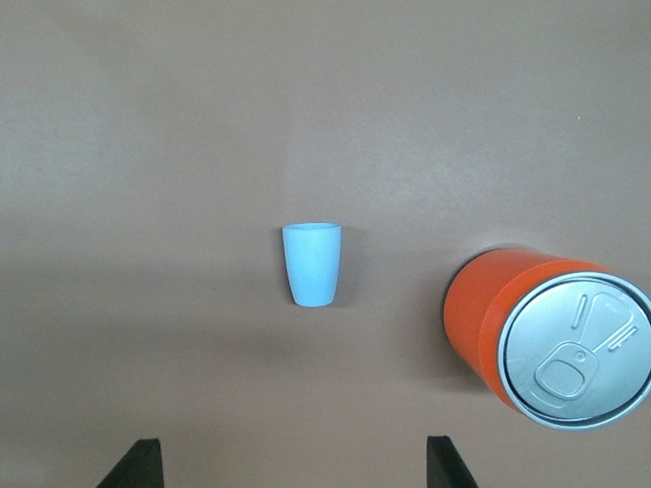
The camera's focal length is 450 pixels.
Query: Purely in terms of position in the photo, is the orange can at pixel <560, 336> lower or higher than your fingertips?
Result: higher
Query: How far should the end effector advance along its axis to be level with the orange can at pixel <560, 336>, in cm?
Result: 27.9 centimetres
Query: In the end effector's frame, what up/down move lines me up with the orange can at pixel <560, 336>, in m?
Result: 0.029 metres down
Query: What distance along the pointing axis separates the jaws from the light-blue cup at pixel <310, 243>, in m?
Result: 0.421 metres
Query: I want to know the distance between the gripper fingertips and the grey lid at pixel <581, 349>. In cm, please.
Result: 39.0 centimetres
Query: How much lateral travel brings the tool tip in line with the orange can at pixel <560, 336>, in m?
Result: 0.249 metres to the right
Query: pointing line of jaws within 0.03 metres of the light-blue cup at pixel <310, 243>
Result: no
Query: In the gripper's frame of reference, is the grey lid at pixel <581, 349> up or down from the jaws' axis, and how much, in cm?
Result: 4.2 centimetres down
